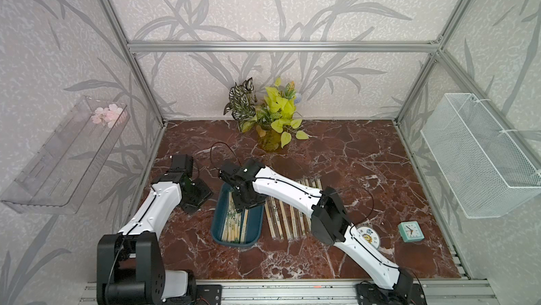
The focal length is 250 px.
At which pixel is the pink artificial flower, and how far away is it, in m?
(113, 116), 0.770 m
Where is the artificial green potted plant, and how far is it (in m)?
(272, 118), 0.929 m
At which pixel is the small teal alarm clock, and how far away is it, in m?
(410, 231), 0.862 m
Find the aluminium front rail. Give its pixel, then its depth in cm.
(332, 299), 76.2 cm
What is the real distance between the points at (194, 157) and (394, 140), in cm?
90.6
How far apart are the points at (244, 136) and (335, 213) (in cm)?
63.3
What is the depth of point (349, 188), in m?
0.994
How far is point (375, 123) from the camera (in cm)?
122.2
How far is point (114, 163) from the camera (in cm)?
93.0
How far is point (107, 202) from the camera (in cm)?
88.1
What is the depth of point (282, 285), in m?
0.782
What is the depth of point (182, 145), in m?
1.133
